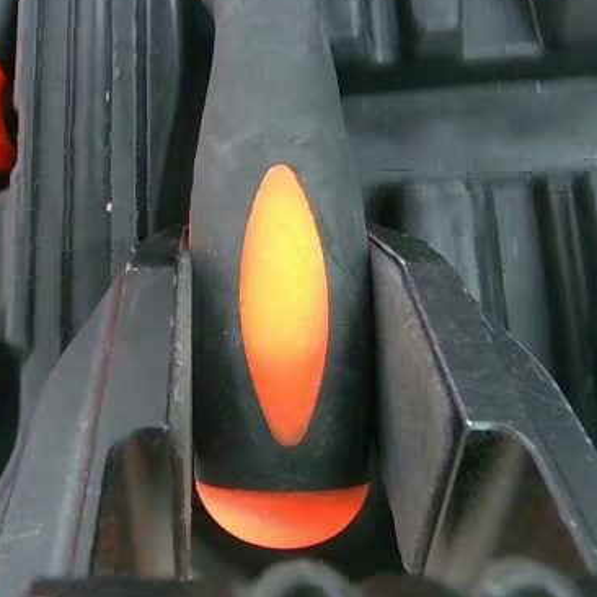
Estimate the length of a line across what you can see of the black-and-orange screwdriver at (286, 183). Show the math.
True size ~ 2.0 cm
Endpoints: (195, 185), (356, 182)
Apparent size = sqrt((356 - 195)**2 + (185 - 182)**2) = 161 px
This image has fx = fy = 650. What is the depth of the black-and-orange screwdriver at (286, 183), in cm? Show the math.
Distance = focal length * true size / apparent size = 650 * 2.0 / 161 = 8.1 cm
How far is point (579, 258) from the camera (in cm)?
10.2
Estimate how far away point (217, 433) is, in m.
0.074
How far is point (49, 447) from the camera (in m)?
0.057
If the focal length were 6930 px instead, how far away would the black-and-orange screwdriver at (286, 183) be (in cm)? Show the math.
Distance = focal length * true size / apparent size = 6930 * 2.0 / 161 = 86.1 cm
